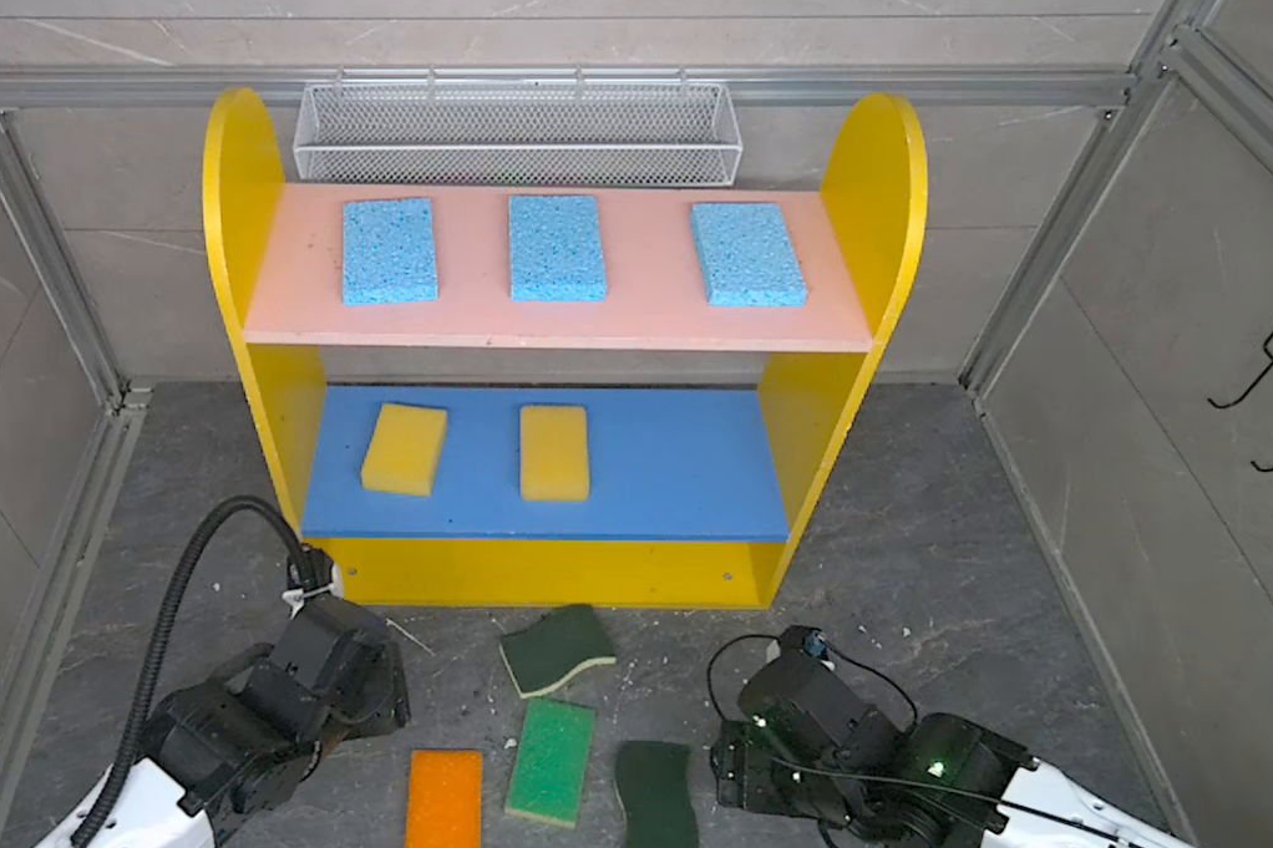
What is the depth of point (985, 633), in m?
0.994
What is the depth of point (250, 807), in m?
0.527
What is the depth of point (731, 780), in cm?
72.2
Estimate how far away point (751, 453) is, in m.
0.962
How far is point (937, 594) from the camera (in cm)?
102.9
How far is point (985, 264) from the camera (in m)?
1.122
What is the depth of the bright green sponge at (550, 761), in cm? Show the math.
Endpoints: (537, 820), (564, 702)
Real span ≈ 11.5 cm
Span in pixels = √((564 - 537)² + (820 - 702)²) = 121 px
Focal length ≈ 910 px
Depth = focal length · real span / span in pixels = 910 · 11.5 / 121 = 86.5 cm
